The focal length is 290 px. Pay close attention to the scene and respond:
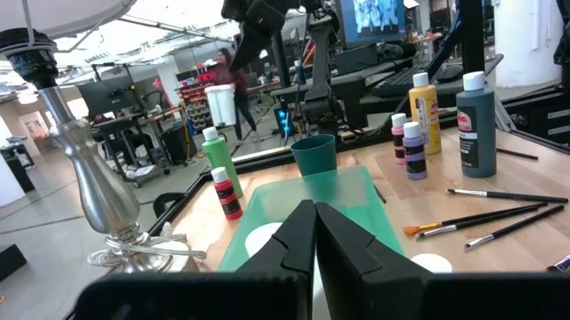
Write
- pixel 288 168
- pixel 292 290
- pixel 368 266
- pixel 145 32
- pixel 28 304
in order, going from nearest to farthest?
pixel 292 290
pixel 368 266
pixel 288 168
pixel 28 304
pixel 145 32

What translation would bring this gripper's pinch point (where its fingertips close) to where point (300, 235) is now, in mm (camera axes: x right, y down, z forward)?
(-7, 0, -33)

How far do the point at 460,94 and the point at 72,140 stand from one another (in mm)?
532

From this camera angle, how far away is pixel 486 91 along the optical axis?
43.3 cm

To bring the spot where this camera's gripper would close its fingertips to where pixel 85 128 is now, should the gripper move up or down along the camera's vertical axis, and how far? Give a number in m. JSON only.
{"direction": "up", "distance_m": 0.059}

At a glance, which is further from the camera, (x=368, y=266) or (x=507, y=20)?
(x=507, y=20)

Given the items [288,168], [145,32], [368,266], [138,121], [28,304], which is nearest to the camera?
[368,266]

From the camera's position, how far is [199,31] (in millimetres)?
4446

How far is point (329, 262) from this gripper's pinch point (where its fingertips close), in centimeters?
3.0

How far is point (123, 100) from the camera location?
3.892 metres

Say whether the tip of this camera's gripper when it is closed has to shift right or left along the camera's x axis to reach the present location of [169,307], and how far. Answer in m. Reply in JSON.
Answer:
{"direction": "left", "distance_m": 0.025}

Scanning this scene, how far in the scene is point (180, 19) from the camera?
4.278m

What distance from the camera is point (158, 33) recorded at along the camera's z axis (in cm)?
426.1

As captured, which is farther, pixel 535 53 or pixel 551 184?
pixel 535 53

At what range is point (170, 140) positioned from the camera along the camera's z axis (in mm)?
3587

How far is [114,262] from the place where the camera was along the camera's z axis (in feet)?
1.200

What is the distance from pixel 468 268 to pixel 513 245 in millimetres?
61

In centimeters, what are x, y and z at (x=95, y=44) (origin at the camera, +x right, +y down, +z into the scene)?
(-267.4, -164.9, 397.5)

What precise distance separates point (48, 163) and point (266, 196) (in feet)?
20.169

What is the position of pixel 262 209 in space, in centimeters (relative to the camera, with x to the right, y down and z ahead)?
(-4.3, 8.0, 49.8)

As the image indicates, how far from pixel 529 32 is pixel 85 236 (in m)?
4.432

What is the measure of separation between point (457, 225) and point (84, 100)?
175.02 inches

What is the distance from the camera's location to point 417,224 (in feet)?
1.276

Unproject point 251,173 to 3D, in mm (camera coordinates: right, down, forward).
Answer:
(-94, 28, 758)

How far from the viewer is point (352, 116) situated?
0.855m

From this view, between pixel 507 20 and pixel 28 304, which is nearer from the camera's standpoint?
pixel 28 304

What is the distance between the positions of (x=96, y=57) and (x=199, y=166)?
2339 millimetres
